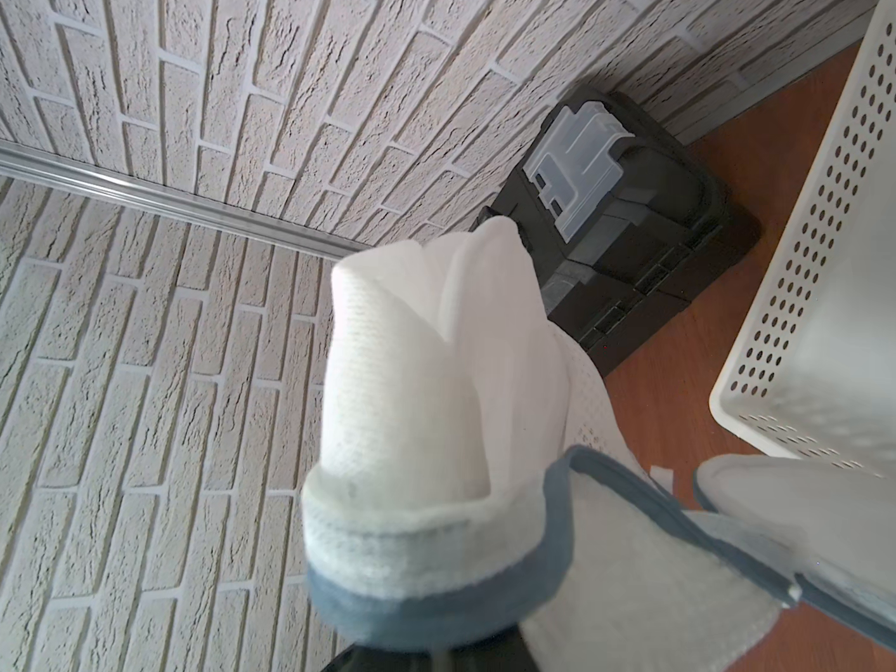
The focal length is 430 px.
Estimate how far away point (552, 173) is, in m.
0.461
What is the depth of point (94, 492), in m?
0.576
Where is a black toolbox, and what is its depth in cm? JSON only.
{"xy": [627, 218], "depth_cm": 37.8}
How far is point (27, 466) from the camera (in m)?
0.552
